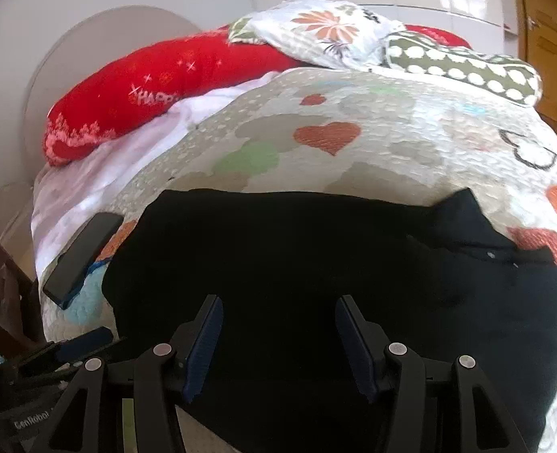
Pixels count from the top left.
(1) How far into the scene is the point at (135, 329), counting from the camera?
Solution: approx. 149 mm
(2) Order the point at (358, 210) and the point at (338, 97) by distance to the camera: which is closest?
Solution: the point at (358, 210)
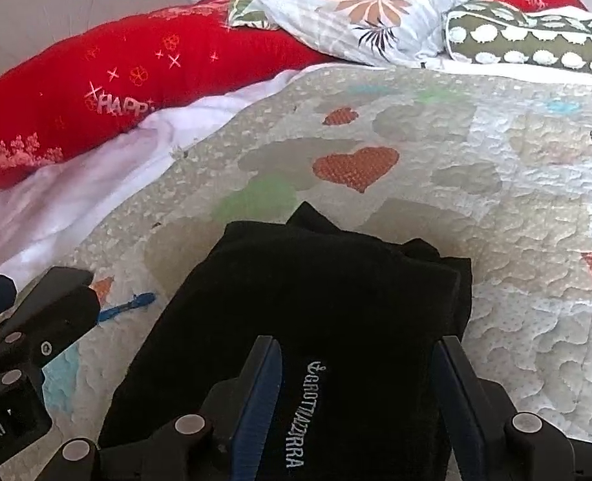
(3) How far into the scene is the point at (334, 355), counting from the camera?
Solution: approx. 201 mm
(4) Order the point at (375, 89) and the point at (306, 395) by distance to the camera: which is closest?
Solution: the point at (306, 395)
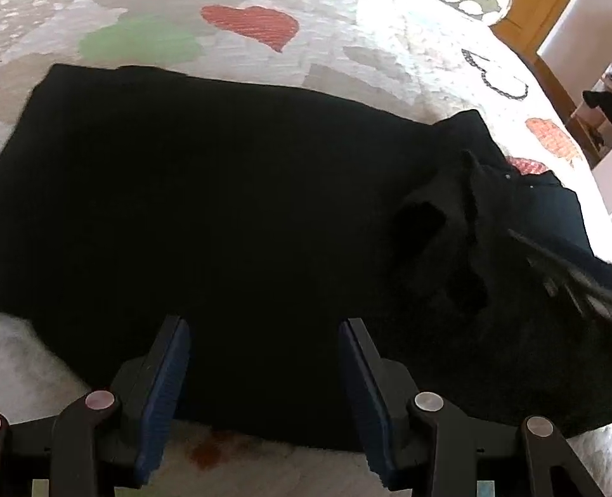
(5) How far into the scene is the point at (238, 61), counting from the camera?
Solution: approx. 266 mm
(6) Order the point at (292, 360) and the point at (524, 157) by distance to the camera: which is closest?
Solution: the point at (292, 360)
